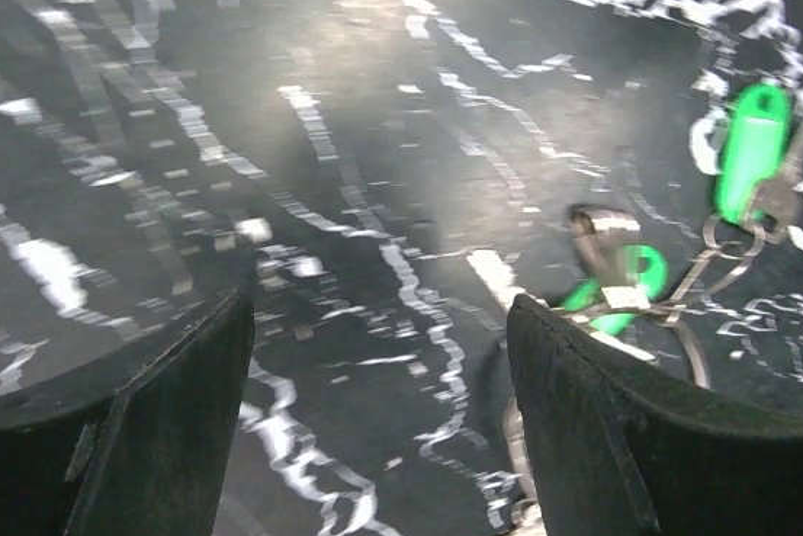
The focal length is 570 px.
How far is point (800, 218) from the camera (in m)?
0.207
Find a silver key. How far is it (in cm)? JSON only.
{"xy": [776, 198], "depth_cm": 20.3}
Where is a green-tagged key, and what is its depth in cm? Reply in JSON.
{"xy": [760, 125], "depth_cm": 19.6}
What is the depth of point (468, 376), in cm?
20.8
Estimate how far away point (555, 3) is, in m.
0.186
